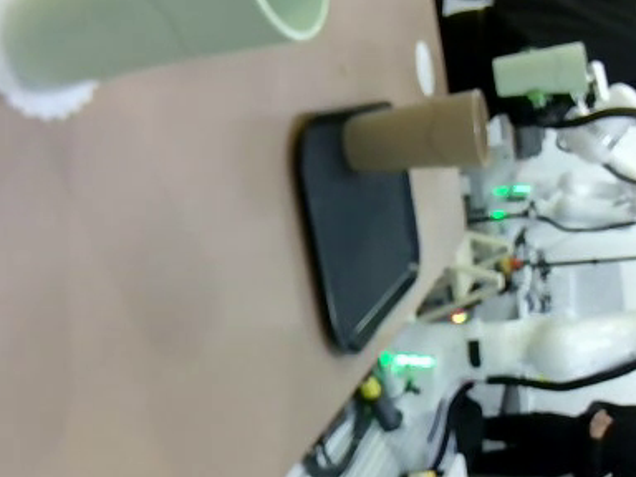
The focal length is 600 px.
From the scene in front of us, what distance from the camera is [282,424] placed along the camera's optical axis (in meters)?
0.533

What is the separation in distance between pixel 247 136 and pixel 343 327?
0.234 metres

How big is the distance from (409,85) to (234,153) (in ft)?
1.821

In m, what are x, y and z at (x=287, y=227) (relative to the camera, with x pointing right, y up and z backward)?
(-0.029, 0.011, -0.573)

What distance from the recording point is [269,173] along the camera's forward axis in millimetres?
549

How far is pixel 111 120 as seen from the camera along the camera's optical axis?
0.377m

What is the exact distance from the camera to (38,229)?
0.319 metres

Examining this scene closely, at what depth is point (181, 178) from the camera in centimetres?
43.6

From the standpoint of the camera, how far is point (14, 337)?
297 mm

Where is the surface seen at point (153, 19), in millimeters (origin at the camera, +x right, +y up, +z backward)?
(-71, 94, -241)

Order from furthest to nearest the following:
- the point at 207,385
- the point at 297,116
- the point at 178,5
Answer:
the point at 297,116 > the point at 207,385 > the point at 178,5

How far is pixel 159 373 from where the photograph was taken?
15.63 inches

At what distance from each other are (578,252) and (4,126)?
11.641 ft

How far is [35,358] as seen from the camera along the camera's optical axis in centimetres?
30.8

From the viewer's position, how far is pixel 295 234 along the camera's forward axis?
0.585m

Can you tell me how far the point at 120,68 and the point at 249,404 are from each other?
0.999 ft

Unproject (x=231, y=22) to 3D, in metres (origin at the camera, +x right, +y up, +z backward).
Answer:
(-0.036, 0.087, -0.231)

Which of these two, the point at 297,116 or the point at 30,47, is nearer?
the point at 30,47

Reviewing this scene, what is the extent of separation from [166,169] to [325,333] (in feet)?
0.919

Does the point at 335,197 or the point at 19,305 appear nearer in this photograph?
the point at 19,305

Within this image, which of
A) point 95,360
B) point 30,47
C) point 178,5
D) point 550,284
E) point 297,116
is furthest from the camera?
point 550,284

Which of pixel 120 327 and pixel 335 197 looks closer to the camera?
pixel 120 327

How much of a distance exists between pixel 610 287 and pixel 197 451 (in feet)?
11.381
